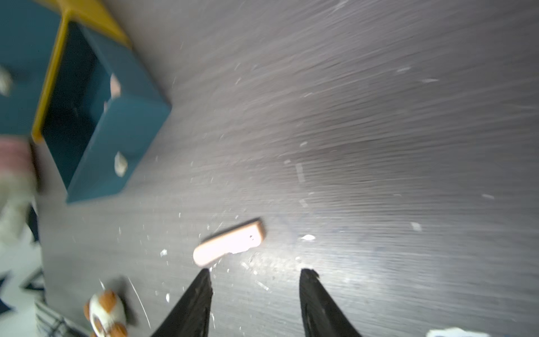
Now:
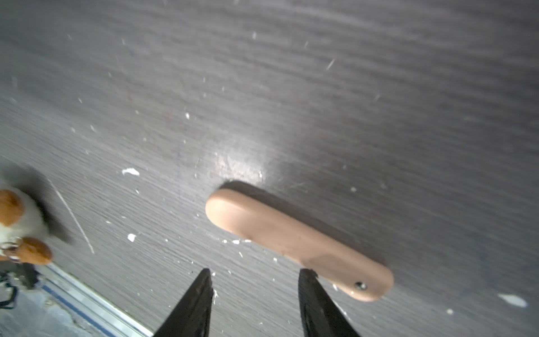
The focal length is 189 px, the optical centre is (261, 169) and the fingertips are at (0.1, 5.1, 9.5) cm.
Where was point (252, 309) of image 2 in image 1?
[232, 316]
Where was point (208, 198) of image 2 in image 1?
[194, 249]
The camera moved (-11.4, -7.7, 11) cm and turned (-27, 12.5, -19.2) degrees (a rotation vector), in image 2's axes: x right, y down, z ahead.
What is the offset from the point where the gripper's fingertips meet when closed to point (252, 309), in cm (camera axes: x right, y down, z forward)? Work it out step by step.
Same point in image 1: (232, 316)
Lens distortion: small
Corrected for the turn = (232, 316) rotated by (27, -12.5, 19.2) degrees = (170, 191)
Shift in y = 191 - 309 = -118 px
Pixels from centre = 191 - 169 = 22 px
Depth = (focal length * move down - pixels from centre * move ahead) / shift = (189 * (-7.7) - 22 * 11) / (-118) = (-1455.3 - 242) / (-118) = -1697.3 / (-118) = 14.4 cm
Right of the camera ~ -0.6 cm
Down from the camera ~ 9.9 cm
From the fingertips = (right, down, depth) - fingertips = (-0.6, 9.9, 14.4) - (0.1, 5.1, 9.5) = (-0.7, 4.8, 4.9) cm
Between the fingers? no
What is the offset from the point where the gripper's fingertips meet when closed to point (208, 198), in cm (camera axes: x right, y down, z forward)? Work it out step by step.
Same point in image 1: (194, 249)
Lens distortion: small, but non-square pixels can throw off triangulation
Depth by eye ~ 11.0 cm
Right of the camera = (x - centre x) * depth / focal length = (208 - 261) * 11.0 / 189 = -3.1 cm
Down from the camera = (y - centre y) * depth / focal length = (198 - 169) * 11.0 / 189 = 1.7 cm
From the fingertips = (right, down, depth) - fingertips = (-3.1, 1.7, 11.0) - (0.1, 5.1, 9.5) = (-3.2, -3.4, 1.5) cm
Between the fingers? no
